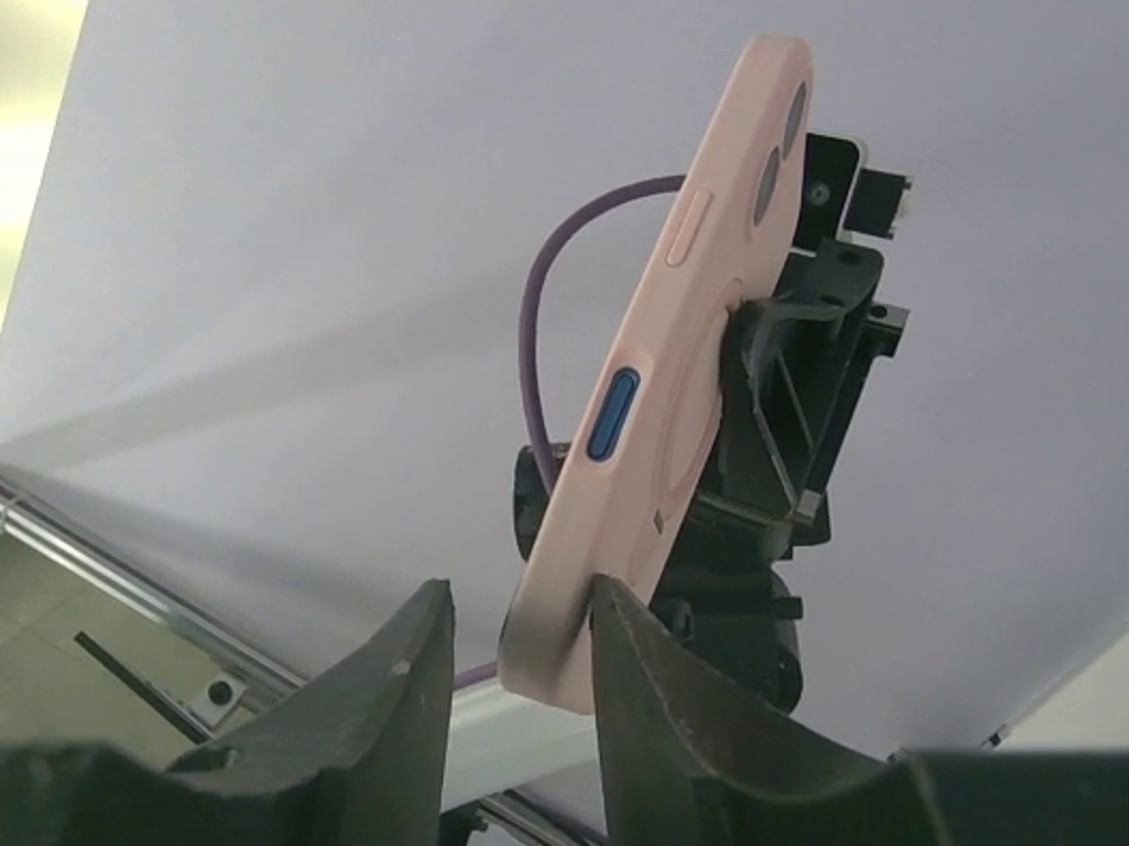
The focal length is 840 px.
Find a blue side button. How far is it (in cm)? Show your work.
Location: (624, 386)
Opposite edges: (596, 459), (631, 369)
Apparent span = √((631 − 596)² + (459 − 369)²) = 97 px
True span ≈ 1.7 cm
Depth = focal length × true span ÷ apparent span = 840 × 1.7 ÷ 97 = 14.7 cm
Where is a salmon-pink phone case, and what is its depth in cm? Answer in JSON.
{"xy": [639, 452], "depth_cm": 14.7}
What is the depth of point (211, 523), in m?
0.82
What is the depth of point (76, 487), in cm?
83.7
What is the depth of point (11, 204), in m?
1.69
